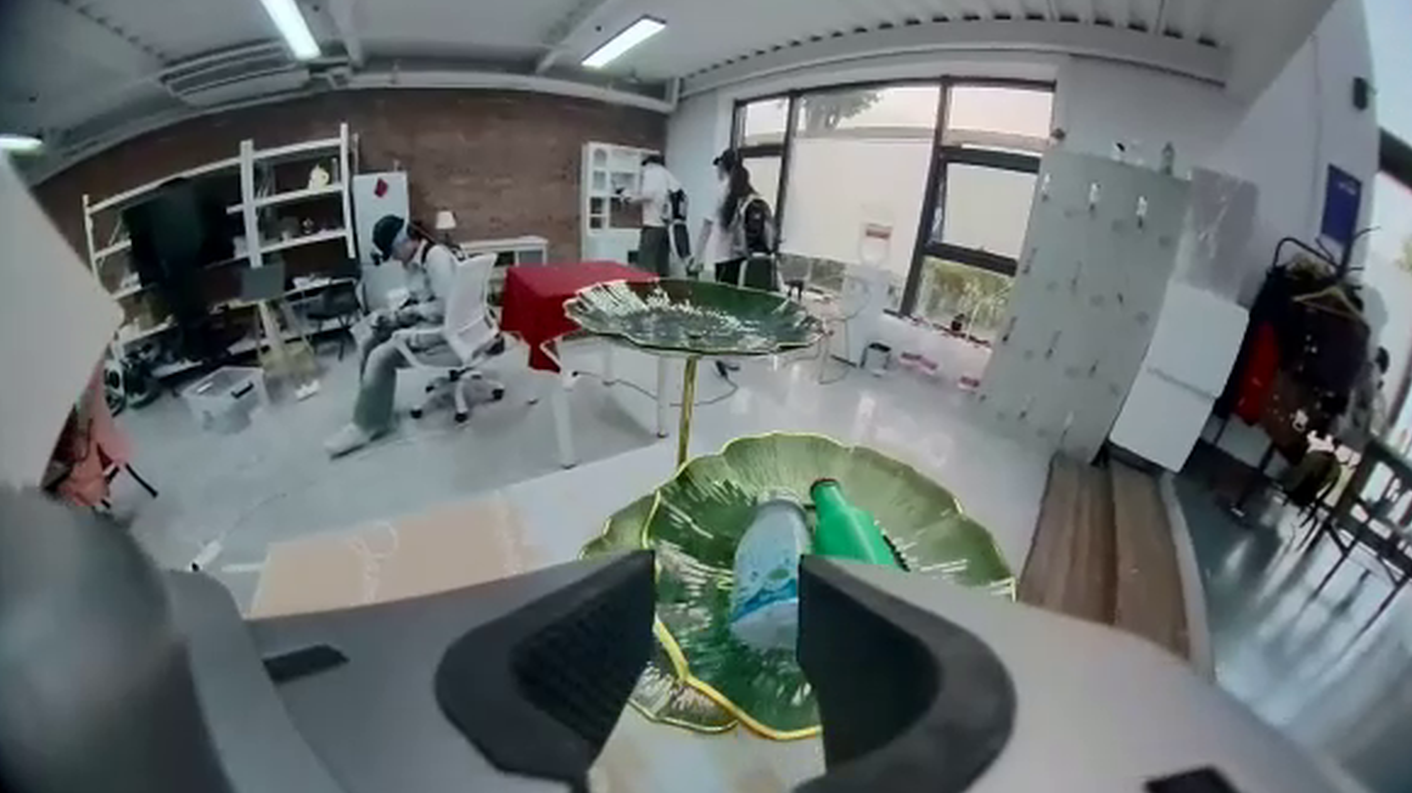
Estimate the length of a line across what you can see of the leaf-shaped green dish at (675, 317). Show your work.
Physical size: about 16.9 cm
Edge pixels: (570, 317), (814, 317)
Size in pixels = 814 - 570 = 244 px
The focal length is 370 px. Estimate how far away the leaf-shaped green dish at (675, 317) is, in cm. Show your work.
Depth = focal length * physical size / size in pixels = 370 * 16.9 / 244 = 25.6 cm
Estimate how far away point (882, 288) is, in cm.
286.0
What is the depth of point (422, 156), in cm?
296.1
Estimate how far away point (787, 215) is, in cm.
397.5
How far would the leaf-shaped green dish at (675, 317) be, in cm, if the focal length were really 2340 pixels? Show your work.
Depth = focal length * physical size / size in pixels = 2340 * 16.9 / 244 = 162.1 cm
